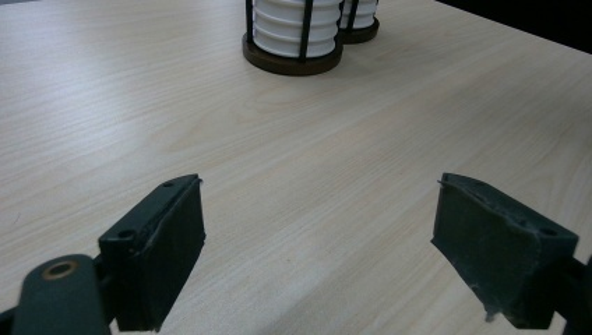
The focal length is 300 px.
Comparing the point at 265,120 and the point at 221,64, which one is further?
the point at 221,64

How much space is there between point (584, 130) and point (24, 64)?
0.50m

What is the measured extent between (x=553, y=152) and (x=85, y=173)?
0.35 metres

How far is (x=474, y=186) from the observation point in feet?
0.28

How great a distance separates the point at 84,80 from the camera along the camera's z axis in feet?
0.85

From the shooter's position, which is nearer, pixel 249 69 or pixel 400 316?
pixel 400 316

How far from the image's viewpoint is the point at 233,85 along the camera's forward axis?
273 millimetres

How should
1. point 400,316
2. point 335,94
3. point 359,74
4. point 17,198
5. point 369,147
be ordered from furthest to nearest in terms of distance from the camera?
point 359,74 > point 335,94 > point 369,147 > point 17,198 > point 400,316

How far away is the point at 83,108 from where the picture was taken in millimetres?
232

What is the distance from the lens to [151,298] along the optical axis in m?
0.07

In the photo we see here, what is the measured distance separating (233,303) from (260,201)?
62 millimetres

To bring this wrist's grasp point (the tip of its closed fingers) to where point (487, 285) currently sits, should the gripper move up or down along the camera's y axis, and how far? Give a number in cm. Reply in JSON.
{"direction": "down", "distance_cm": 2.2}

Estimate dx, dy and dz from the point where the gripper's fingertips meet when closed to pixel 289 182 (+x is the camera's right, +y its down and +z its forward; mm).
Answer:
(-14, 2, 84)

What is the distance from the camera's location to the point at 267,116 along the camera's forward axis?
9.65 inches

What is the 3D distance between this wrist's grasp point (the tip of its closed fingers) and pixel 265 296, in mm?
66

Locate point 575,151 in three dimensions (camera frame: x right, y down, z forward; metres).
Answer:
(0.231, -0.013, 0.248)

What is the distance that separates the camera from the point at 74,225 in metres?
0.16

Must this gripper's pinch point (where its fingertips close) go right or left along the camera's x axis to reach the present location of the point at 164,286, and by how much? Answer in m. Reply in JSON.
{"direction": "left", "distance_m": 0.041}

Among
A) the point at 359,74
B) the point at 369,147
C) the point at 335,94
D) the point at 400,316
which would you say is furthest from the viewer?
the point at 359,74

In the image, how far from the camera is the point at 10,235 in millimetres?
154

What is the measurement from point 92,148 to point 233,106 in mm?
105

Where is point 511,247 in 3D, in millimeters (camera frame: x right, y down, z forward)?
(49, 18, 68)

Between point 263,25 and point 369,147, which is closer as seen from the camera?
point 369,147

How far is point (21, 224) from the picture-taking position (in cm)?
15.9

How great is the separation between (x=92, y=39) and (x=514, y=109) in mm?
429

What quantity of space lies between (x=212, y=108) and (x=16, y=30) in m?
0.25

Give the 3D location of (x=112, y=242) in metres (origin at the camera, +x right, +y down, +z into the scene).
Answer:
(-0.037, 0.015, 0.061)
